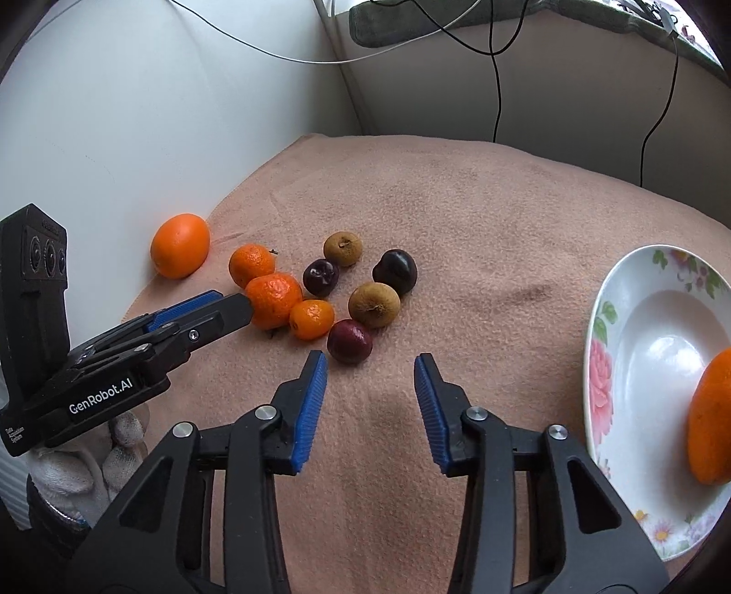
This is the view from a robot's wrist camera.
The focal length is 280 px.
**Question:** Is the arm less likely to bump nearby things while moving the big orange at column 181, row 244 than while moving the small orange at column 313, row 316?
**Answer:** no

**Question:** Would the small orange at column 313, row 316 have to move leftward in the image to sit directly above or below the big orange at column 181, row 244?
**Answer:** yes

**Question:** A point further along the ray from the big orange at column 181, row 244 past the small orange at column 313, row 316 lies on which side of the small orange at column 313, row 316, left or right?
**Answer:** right

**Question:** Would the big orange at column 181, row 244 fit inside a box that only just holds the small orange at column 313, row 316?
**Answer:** no

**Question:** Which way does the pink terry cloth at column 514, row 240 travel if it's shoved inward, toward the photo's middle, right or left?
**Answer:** left

